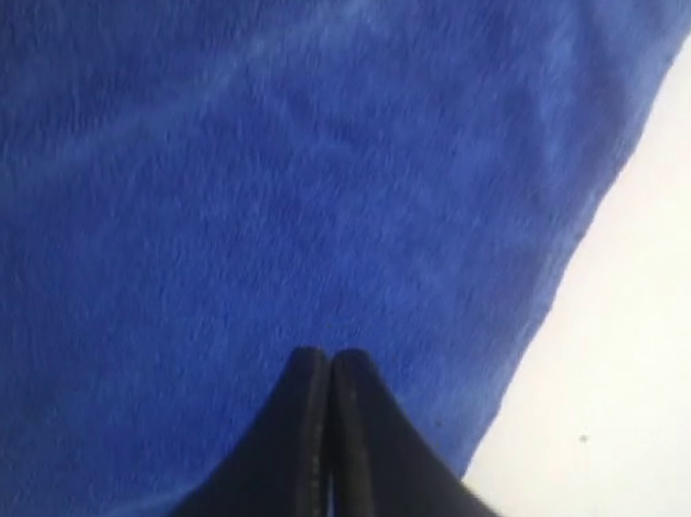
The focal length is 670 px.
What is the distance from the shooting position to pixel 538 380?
20.5 centimetres

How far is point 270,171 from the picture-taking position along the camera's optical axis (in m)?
0.166

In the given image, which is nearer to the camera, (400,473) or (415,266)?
(400,473)

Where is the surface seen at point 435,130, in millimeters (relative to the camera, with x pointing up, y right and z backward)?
(33, 23, -171)

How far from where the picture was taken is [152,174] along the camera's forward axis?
0.160 metres

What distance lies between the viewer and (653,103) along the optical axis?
182 mm

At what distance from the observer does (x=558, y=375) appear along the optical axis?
206 mm

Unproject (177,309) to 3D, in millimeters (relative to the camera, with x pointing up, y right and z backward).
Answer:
(-13, -43, -173)

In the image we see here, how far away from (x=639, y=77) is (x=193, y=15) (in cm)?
11.5

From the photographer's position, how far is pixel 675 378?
0.707 ft

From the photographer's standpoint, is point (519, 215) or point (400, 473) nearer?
point (400, 473)

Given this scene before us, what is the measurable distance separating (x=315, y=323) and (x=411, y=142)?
2.15 inches

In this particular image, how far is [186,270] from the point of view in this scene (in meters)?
0.170

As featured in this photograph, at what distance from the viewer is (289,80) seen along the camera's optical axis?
6.25 inches

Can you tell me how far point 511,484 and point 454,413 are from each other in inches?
1.35

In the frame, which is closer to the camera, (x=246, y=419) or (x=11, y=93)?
(x=11, y=93)

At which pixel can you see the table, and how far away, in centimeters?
(668, 402), 21.8 centimeters
